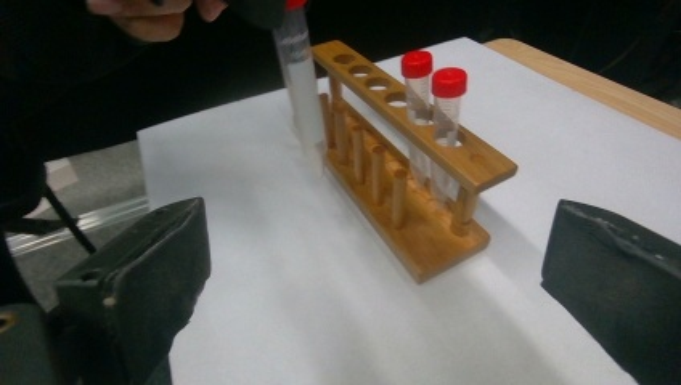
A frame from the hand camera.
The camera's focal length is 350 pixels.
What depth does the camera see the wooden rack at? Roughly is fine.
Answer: It's 27 centimeters away.
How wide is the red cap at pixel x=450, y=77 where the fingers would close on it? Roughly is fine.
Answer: Just about 2 centimeters.
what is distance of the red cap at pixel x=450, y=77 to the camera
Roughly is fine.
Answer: Somewhere near 20 centimeters.
